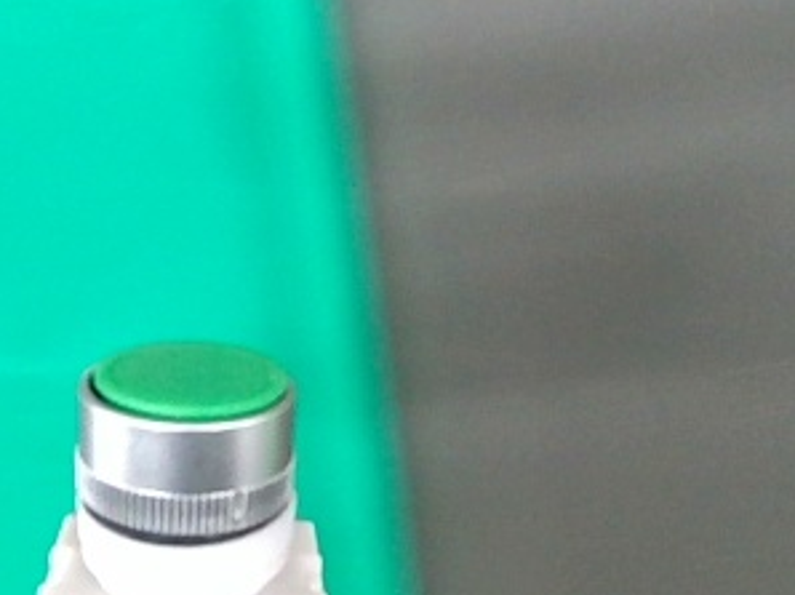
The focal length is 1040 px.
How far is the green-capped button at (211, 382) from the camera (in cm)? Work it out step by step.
Actual size ≈ 2.5 cm
Edges: (94, 382), (289, 382)
Size in pixels = 289 - 94 = 195 px
Depth = focal length · actual size / size in pixels = 1040 · 2.5 / 195 = 13.3 cm
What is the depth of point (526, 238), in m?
0.375
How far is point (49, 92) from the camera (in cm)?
36.1
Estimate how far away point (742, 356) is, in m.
0.390
